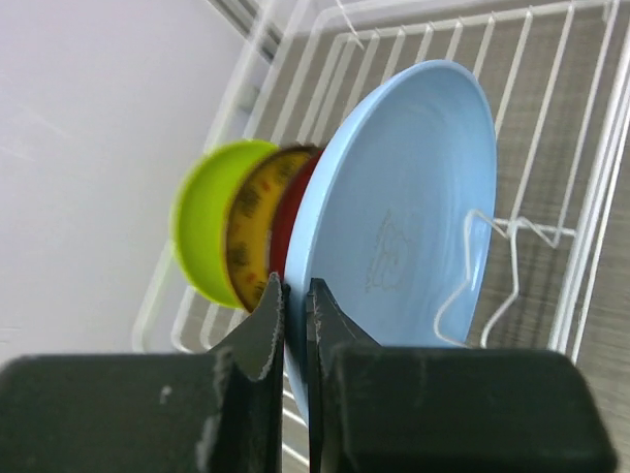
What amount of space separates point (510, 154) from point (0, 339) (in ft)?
1.551

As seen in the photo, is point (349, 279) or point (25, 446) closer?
point (25, 446)

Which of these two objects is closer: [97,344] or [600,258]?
[600,258]

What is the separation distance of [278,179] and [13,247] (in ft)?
0.821

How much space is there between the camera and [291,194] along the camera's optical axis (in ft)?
0.824

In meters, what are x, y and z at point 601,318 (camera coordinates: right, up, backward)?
(0.190, -0.055, -0.268)

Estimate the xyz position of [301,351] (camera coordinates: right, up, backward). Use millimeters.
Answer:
(-4, -34, -120)

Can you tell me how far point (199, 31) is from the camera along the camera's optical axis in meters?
0.472

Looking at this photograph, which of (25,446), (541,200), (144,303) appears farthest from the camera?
(144,303)

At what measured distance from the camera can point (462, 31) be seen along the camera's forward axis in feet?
1.281

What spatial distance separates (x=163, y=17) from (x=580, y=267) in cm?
46.1

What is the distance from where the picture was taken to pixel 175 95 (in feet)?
1.508

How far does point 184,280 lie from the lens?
50.2 centimetres

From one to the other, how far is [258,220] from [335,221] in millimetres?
164

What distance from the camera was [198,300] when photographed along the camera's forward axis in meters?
0.482

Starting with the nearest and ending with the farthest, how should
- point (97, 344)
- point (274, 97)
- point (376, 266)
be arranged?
1. point (376, 266)
2. point (97, 344)
3. point (274, 97)

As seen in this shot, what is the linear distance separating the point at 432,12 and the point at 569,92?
0.554 ft

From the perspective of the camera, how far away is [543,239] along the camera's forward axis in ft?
0.976

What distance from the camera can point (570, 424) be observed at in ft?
0.103

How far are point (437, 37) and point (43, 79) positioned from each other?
1.223 ft

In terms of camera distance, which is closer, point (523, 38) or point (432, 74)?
point (432, 74)

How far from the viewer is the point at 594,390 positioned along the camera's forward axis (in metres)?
0.259

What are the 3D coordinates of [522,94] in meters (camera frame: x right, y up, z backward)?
(0.175, 0.120, -0.341)
